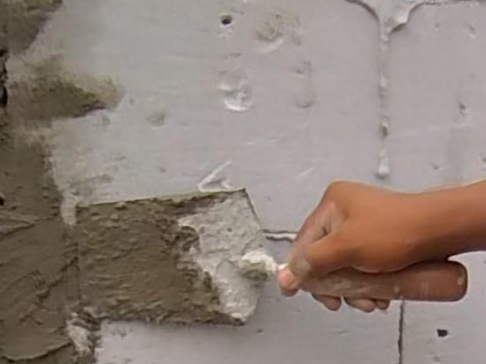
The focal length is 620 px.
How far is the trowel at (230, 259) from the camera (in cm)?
48.2
